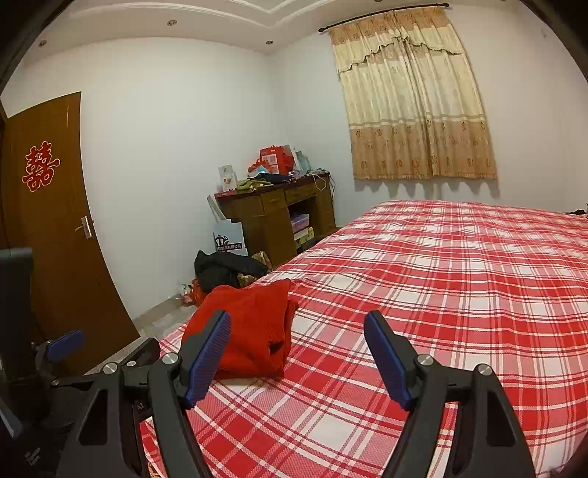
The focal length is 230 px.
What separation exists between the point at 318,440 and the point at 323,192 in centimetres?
242.2

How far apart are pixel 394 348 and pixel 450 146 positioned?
231.6cm

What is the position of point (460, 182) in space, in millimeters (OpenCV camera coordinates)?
(1626, -702, 1683)

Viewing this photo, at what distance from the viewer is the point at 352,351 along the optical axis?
0.320 meters

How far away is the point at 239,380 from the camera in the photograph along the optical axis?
0.292 meters

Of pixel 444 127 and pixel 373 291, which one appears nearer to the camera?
pixel 373 291

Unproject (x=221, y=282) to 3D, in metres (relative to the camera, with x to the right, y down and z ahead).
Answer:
(-0.574, 0.229, 1.685)

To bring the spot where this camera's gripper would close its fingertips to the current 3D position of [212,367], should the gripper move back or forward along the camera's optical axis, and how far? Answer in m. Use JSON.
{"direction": "back", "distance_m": 0.044}

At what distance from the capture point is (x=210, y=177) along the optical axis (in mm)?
1996

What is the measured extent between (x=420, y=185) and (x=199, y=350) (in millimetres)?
2418

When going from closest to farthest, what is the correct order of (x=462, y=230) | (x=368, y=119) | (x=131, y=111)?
(x=462, y=230) → (x=131, y=111) → (x=368, y=119)

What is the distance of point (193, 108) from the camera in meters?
1.715

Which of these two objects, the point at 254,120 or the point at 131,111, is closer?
the point at 131,111

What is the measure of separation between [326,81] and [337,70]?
226 millimetres

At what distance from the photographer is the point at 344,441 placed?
185 mm

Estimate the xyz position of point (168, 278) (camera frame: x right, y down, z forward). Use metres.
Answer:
(-1.125, 0.217, 1.764)

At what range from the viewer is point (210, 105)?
1844 millimetres

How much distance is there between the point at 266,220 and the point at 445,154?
1.806 metres

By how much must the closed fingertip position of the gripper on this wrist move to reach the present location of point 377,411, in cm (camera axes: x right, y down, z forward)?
(10.0, 15.7, 8.3)

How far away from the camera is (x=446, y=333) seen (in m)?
0.298

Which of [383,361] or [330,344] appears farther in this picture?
[330,344]

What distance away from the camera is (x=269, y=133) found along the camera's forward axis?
2.469 metres

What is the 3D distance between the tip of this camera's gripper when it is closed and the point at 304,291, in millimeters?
387

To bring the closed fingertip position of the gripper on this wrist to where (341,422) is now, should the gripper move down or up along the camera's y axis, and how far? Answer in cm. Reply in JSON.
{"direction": "down", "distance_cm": 16.6}

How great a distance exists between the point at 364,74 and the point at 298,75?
0.926 meters

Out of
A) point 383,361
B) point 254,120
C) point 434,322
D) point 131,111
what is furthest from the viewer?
point 254,120

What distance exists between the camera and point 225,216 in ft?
6.835
